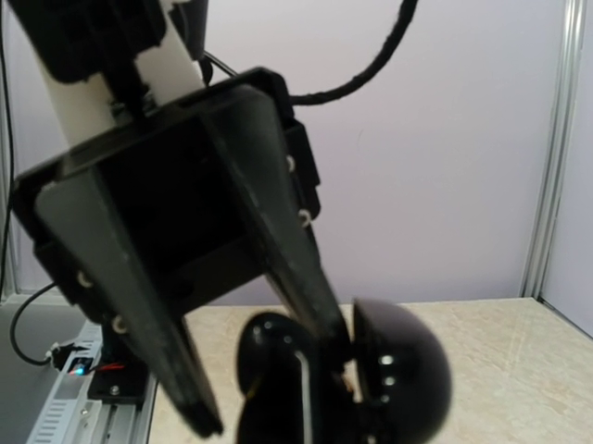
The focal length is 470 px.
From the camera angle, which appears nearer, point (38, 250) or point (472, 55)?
point (38, 250)

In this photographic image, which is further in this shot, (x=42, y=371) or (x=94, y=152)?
(x=42, y=371)

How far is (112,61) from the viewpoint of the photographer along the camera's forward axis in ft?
0.38

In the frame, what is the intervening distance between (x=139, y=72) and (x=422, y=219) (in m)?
0.77

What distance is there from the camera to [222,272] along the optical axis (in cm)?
16.5

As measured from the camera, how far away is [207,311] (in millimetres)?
777

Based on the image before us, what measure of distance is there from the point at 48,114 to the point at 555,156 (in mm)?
934

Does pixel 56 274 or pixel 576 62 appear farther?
pixel 576 62

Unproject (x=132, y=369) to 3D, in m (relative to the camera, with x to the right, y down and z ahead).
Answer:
(-0.204, 0.188, 0.572)

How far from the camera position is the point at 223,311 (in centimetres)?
78.1

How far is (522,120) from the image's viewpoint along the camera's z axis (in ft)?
2.77

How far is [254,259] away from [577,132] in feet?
2.90

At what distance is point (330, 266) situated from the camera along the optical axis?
86.4 centimetres

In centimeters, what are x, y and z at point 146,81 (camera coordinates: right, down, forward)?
(-5.1, -5.0, 16.0)

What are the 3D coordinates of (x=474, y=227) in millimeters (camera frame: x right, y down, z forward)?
(359, 9, 891)

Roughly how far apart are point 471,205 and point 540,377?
366 millimetres

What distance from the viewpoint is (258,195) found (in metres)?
0.12

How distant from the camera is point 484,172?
86.1 centimetres

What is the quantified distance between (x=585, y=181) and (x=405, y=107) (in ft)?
1.23

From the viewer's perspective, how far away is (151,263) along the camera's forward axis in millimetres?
157

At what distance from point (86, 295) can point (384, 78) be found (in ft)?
2.37

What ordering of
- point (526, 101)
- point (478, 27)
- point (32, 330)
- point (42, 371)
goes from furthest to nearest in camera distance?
point (526, 101), point (478, 27), point (32, 330), point (42, 371)

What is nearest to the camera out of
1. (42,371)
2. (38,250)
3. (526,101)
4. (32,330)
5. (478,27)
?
(38,250)
